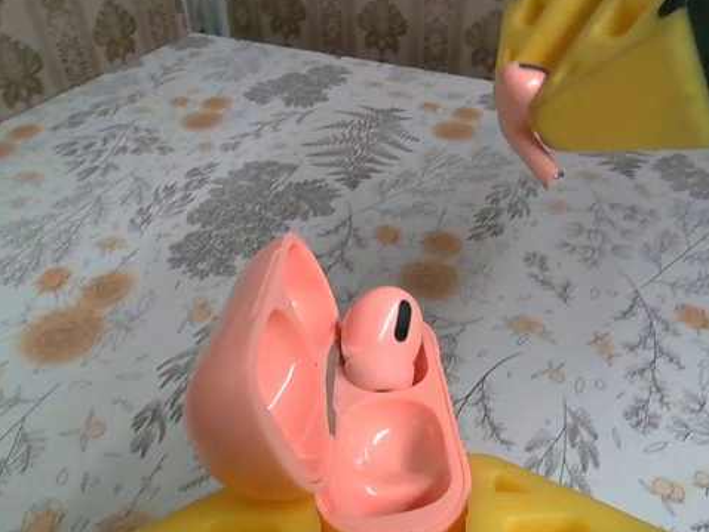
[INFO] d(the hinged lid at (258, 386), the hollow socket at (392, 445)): 3 cm
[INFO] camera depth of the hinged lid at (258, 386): 7 cm
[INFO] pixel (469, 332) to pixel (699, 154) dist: 32 cm
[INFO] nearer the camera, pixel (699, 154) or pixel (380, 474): pixel (380, 474)
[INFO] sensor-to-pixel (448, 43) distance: 69 cm
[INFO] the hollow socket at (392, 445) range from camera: 9 cm
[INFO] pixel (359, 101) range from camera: 59 cm
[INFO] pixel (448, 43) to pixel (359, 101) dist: 18 cm
